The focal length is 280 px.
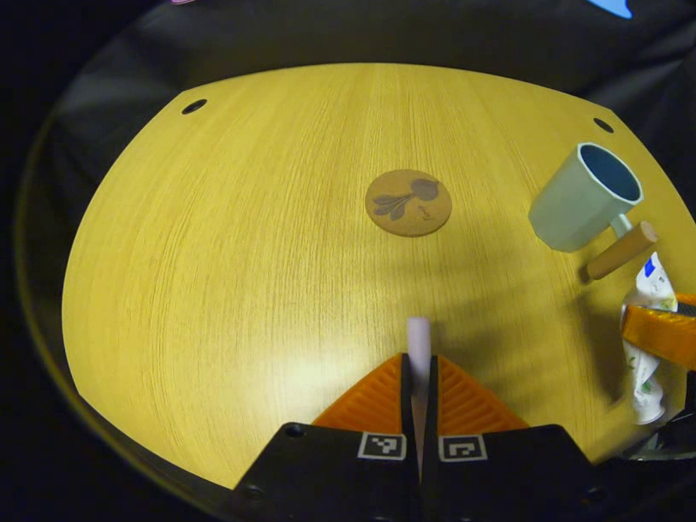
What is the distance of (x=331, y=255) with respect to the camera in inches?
8.85

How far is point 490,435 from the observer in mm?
61

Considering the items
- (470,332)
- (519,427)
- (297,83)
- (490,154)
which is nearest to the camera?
(519,427)

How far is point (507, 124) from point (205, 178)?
40.9 cm

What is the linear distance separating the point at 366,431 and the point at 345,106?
0.391 metres

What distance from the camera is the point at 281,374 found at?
7.31 inches

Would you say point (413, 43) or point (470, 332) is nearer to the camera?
point (470, 332)

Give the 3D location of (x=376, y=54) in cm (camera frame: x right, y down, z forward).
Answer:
(1.7, -42.8, 36.9)

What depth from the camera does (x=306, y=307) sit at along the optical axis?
0.679ft

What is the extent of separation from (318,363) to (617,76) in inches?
32.65

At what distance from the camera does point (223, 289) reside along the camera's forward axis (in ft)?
0.718

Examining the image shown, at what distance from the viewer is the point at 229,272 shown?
0.225 m

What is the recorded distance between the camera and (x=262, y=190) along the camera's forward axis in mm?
263

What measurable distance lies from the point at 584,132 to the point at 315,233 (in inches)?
19.49

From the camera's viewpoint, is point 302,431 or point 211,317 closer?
point 302,431

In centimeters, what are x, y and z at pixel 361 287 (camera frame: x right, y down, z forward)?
(1.0, 2.3, 21.1)

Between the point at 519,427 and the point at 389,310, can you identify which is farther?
the point at 389,310

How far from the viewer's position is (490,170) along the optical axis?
0.256 m

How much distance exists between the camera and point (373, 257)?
0.221 meters

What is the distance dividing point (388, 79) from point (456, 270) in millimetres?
386

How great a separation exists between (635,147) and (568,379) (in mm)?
602

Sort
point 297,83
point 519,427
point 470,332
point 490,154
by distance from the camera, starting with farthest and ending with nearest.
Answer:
1. point 297,83
2. point 490,154
3. point 470,332
4. point 519,427

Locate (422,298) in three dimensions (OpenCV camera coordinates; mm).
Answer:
(56, 33, 202)
